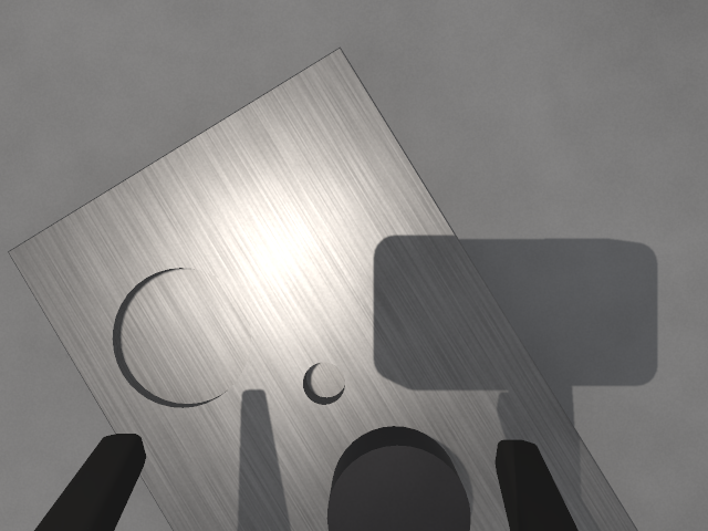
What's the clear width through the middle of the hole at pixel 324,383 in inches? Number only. 0.5
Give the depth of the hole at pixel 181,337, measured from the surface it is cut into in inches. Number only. 0.2
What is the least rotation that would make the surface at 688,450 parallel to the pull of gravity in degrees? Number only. 90
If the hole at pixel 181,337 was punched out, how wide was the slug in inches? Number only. 1.7
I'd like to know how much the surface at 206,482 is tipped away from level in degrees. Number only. 0
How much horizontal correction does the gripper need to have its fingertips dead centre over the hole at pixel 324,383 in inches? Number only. 0.2
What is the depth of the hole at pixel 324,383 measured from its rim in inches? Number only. 0.4
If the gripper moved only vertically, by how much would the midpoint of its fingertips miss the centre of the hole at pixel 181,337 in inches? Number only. 1.9
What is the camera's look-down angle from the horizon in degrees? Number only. 88
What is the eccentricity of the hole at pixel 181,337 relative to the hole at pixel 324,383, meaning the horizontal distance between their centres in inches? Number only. 1.8
